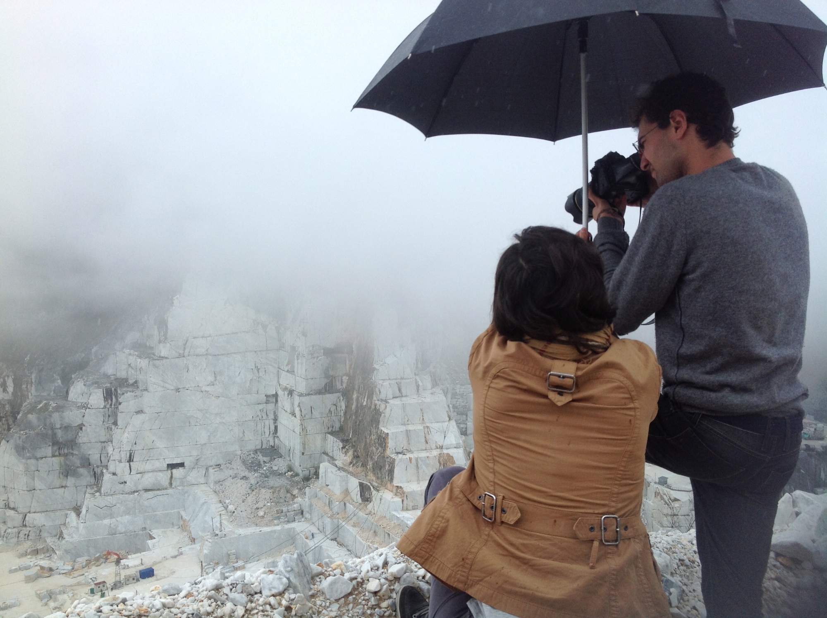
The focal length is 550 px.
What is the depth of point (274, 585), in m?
1.45
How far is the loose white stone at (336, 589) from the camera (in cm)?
145.6
